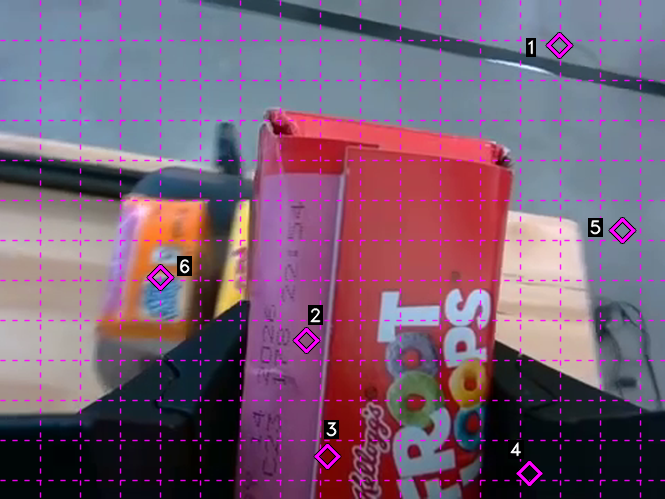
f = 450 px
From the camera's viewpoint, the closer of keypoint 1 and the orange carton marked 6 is the orange carton marked 6.
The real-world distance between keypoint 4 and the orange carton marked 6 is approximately 18.2 centimeters.
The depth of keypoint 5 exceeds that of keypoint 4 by 155.6 centimeters.
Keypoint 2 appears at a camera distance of 6.1 centimeters.
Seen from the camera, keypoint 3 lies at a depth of 6.2 centimeters.
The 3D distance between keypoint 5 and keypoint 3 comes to 184.7 centimeters.
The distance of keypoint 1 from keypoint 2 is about 237.2 centimeters.
